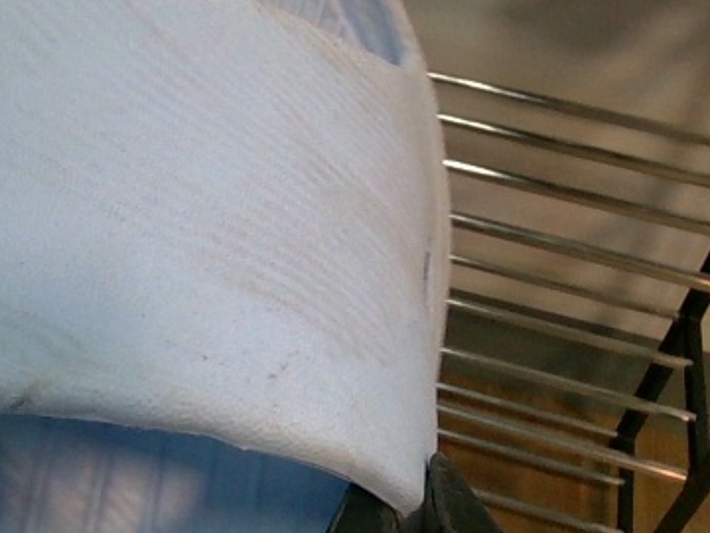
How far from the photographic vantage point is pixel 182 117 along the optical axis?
0.307 ft

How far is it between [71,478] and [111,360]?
0.06 metres

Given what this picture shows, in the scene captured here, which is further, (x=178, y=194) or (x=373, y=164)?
(x=373, y=164)

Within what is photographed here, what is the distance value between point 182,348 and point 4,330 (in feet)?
0.05

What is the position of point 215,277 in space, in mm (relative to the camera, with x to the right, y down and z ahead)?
(-15, 1, 83)

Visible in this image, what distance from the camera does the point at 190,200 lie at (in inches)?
3.44

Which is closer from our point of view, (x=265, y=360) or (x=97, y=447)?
(x=265, y=360)

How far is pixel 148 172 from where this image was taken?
0.287 feet

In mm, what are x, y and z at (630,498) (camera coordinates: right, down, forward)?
(243, 205, 687)

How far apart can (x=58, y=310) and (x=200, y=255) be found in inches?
0.62

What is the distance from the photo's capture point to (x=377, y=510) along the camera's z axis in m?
0.08

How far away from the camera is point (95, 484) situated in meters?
0.12

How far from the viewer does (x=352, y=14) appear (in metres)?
0.13

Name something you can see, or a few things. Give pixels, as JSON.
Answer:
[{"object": "shoe rack", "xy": [639, 255]}]

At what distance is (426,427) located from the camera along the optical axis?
0.302 ft

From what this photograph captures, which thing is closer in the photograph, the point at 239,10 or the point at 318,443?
the point at 318,443

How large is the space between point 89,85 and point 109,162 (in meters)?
0.01

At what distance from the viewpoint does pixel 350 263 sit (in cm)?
9.5
